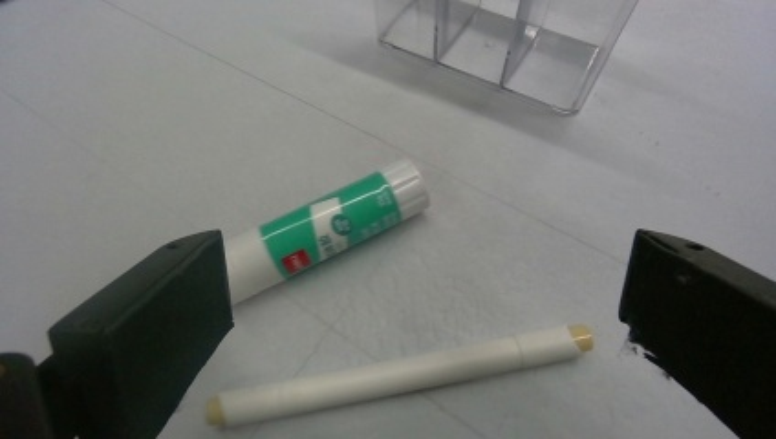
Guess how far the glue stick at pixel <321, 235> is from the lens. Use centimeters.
approximately 16.4 centimeters
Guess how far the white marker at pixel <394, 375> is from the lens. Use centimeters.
approximately 15.0 centimeters
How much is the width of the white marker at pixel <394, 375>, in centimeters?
approximately 1.2 centimeters
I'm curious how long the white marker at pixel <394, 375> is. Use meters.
approximately 0.148 meters
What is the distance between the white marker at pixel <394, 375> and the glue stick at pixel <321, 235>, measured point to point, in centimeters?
approximately 6.2 centimeters
